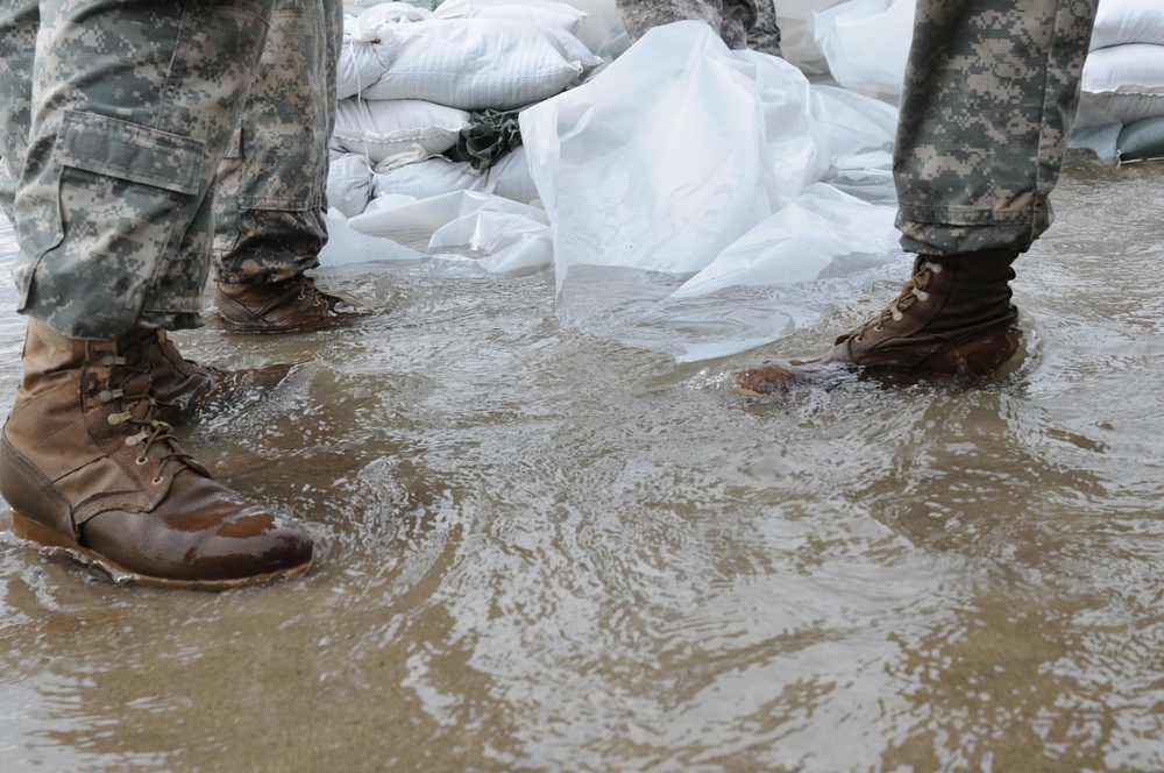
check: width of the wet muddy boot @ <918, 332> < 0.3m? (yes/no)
Yes
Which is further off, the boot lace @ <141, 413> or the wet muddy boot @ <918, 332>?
The wet muddy boot is the farther one.
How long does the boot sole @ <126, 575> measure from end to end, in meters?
0.27m, roughly.
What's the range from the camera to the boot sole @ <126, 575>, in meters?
1.33m, roughly.
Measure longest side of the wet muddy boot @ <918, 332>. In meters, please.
That's around 0.30m.
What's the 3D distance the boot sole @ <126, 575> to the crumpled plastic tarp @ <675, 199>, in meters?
I'd say 1.07m.
